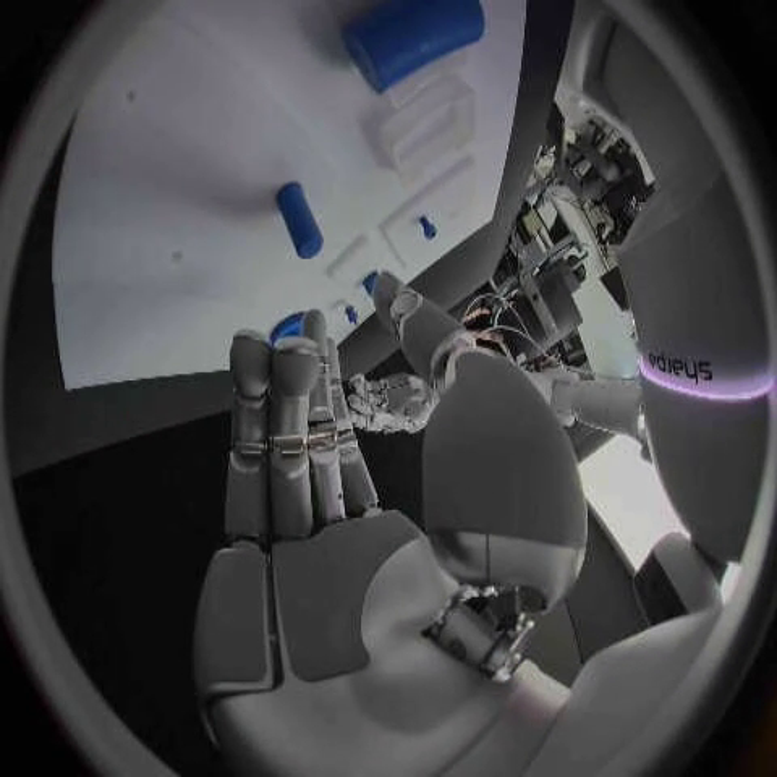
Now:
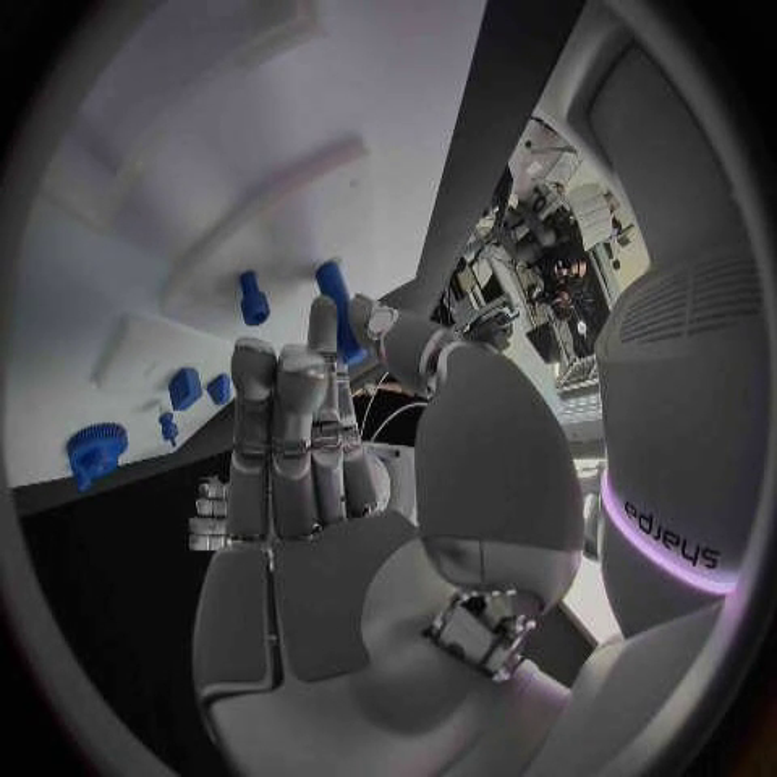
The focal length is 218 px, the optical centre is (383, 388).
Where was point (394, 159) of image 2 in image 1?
[484, 162]
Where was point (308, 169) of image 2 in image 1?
[454, 172]
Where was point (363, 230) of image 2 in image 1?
[468, 194]
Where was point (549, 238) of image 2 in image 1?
[612, 173]
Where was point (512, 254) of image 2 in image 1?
[577, 192]
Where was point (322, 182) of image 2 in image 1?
[458, 176]
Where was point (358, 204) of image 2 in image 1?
[468, 183]
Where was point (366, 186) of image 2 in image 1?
[472, 175]
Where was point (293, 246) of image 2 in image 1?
[441, 204]
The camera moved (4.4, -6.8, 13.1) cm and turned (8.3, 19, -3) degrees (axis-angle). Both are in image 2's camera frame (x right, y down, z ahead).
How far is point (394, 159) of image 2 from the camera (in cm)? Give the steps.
Match in image 1: (484, 162)
Lens distortion: too large to triangulate
Depth ≈ 8.1 cm
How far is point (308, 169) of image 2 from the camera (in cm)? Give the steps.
Match in image 1: (454, 172)
Lens distortion: too large to triangulate
Depth ≈ 6.5 cm
